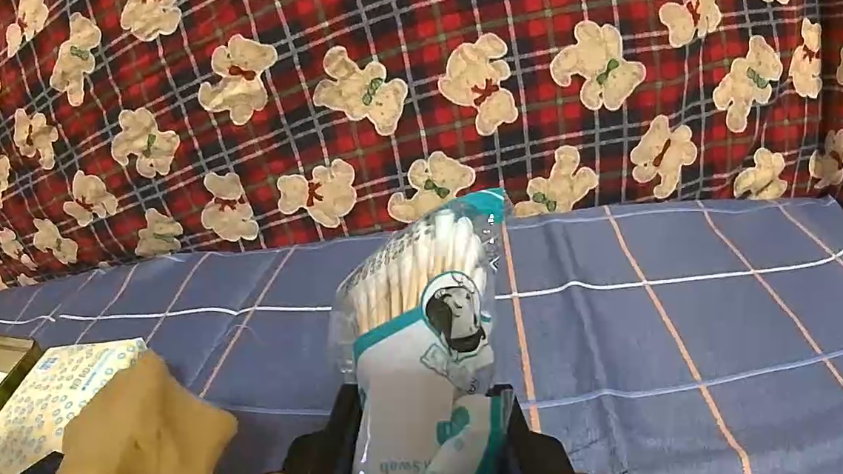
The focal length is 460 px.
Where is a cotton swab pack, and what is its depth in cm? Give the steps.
Location: (411, 317)
Opposite edges: (362, 403), (502, 403)
Apparent size = 502 - 362 = 140 px
True size: about 3.0 cm
Distance = focal length * true size / apparent size = 460 * 3.0 / 140 = 9.9 cm
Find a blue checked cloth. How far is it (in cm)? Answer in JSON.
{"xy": [756, 357], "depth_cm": 19.3}
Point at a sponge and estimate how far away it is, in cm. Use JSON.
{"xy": [143, 434], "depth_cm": 10.2}
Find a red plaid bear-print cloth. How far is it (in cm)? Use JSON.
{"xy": [148, 12], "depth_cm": 26.6}
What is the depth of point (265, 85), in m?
0.314
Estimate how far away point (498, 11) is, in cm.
28.8
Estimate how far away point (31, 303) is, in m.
0.384
